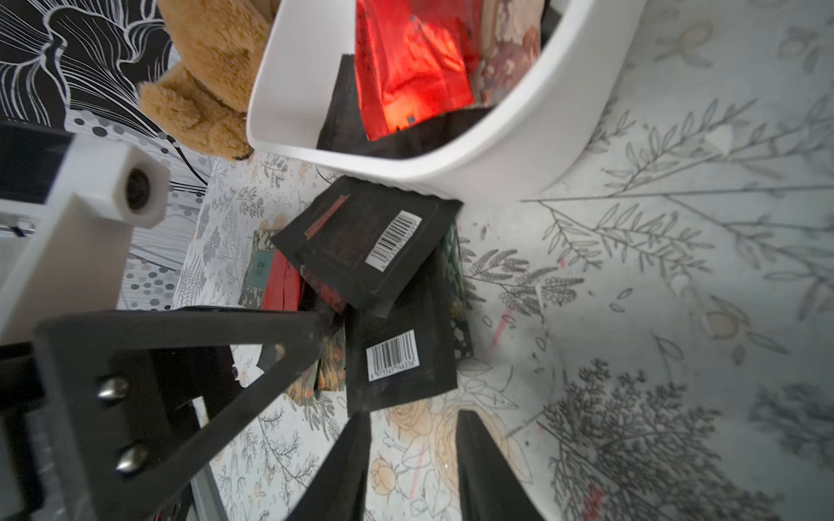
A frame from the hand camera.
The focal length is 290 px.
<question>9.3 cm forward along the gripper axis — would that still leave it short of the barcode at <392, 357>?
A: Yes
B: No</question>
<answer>B</answer>
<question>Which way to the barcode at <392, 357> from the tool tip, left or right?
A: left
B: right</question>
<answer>A</answer>
